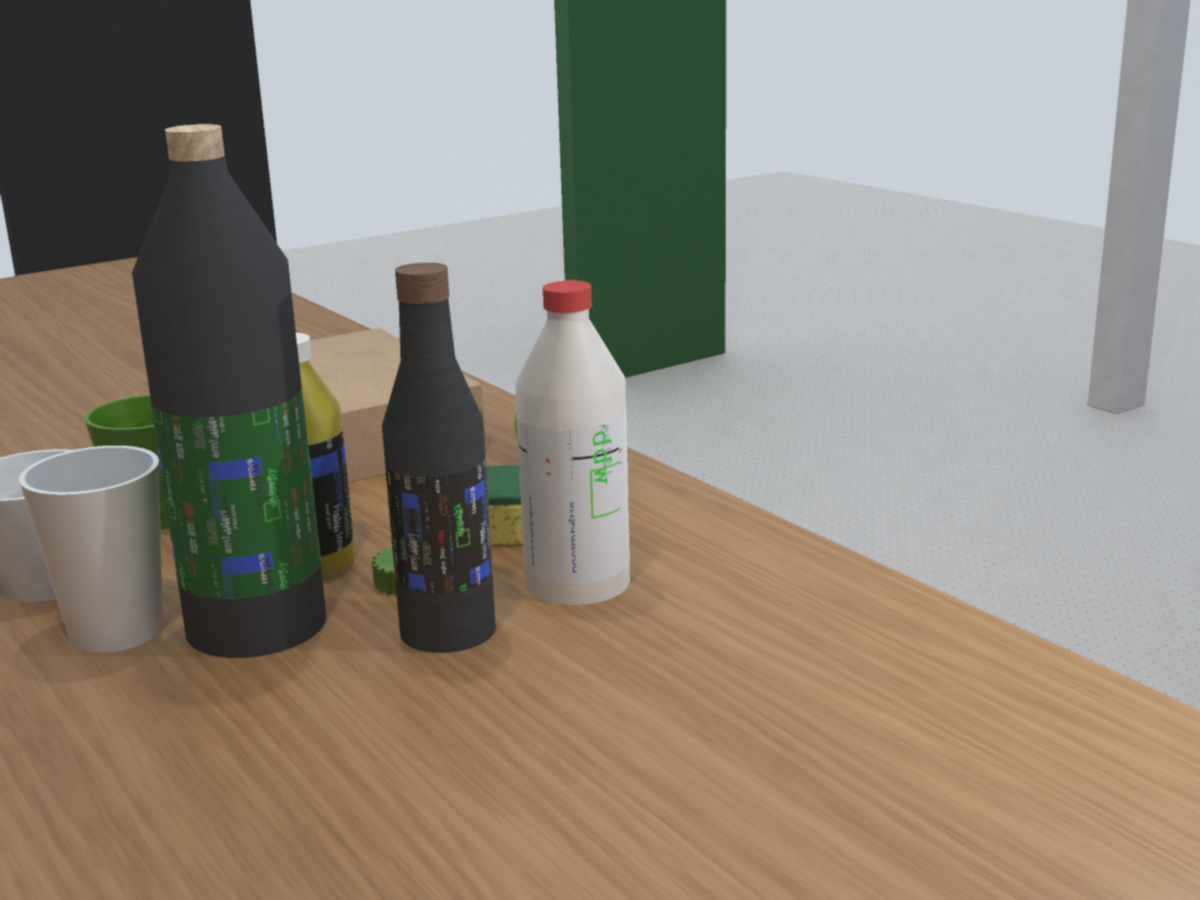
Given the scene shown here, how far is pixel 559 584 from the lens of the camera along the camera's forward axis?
0.909 metres

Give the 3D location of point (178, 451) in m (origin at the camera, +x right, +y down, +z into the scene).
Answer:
(-0.244, 0.001, 0.817)

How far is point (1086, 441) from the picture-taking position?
345.8cm

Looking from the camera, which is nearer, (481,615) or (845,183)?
(481,615)

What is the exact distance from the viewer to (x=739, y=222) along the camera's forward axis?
6033mm

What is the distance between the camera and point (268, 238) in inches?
31.88

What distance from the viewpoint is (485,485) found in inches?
33.24

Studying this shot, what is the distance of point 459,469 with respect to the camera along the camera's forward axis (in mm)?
820

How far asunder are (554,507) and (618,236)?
306.0 cm

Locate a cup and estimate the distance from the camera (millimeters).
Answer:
[100,542], 837 millimeters

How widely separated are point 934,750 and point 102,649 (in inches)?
19.66

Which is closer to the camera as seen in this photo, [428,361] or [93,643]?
[428,361]

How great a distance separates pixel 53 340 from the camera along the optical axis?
154.2cm

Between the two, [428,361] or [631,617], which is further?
[631,617]

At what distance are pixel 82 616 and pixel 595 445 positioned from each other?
1.080ft

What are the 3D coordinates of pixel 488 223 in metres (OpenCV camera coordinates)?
(-0.487, -0.989, 6.165)

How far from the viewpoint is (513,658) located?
0.848 meters

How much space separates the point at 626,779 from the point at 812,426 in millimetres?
2946
